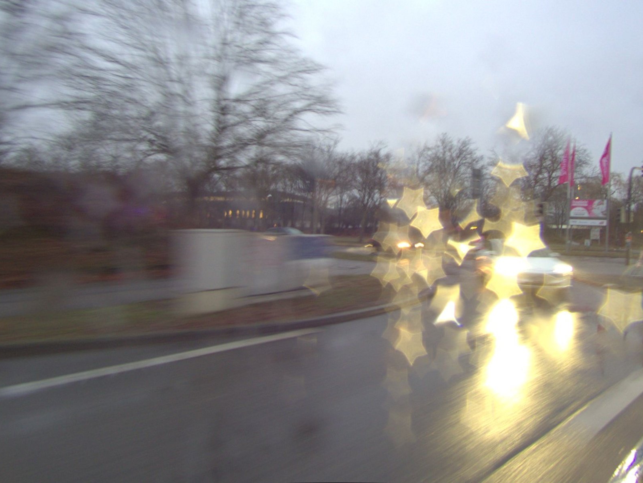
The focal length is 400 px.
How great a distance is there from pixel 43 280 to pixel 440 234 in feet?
222

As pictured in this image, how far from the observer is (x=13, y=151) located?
1443 inches

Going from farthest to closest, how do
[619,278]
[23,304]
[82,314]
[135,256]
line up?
[619,278] > [135,256] > [23,304] > [82,314]

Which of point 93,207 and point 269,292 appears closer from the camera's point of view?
point 269,292

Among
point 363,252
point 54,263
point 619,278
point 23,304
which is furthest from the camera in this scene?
point 363,252

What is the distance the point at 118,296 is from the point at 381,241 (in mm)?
18735

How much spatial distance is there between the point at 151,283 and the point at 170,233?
4.83 m

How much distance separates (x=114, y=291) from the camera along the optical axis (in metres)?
8.66

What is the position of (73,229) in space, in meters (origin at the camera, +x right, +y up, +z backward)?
(-6.86, 0.33, -11.38)

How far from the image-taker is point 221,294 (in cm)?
695

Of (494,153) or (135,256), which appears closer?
(135,256)

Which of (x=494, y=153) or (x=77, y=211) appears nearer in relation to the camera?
(x=77, y=211)

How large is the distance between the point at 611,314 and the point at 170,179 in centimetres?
1856

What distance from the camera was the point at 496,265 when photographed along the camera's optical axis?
1173 cm

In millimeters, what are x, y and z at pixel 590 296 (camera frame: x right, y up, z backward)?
(6770, -1340, -9780)

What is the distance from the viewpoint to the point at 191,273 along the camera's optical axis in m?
6.72

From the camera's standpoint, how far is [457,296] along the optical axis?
9.78 m

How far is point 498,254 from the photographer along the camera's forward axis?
1190 centimetres

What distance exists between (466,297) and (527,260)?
275 cm

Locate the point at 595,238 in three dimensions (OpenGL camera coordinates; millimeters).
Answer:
(41085, 464, -58091)

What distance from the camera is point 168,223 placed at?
50.2 ft

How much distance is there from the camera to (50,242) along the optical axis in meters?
10.7

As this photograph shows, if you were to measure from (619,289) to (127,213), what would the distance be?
14725 mm
